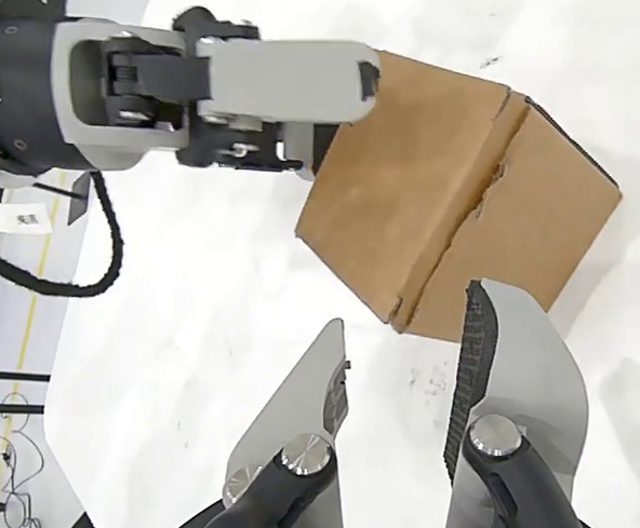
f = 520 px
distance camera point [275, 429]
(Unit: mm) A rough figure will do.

96 mm

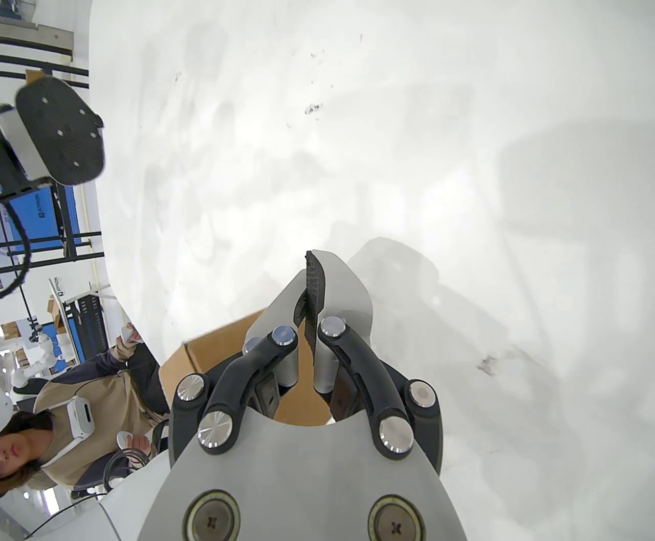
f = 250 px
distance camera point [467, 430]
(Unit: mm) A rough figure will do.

114 mm

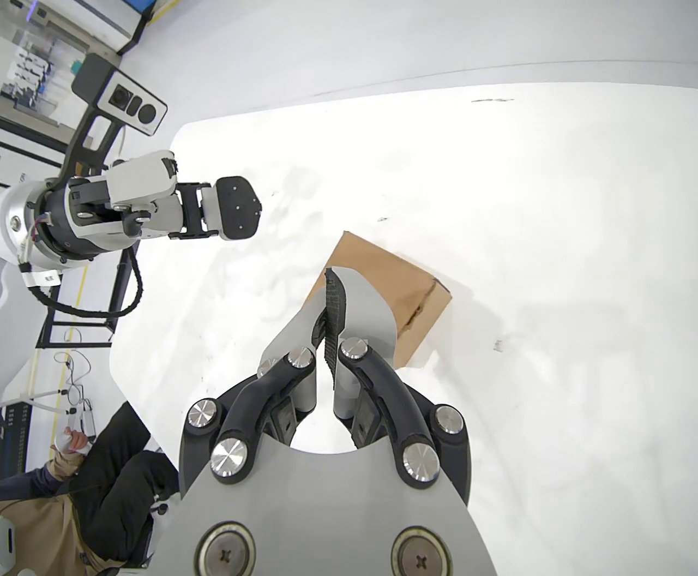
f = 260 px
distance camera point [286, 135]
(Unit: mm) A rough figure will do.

379 mm

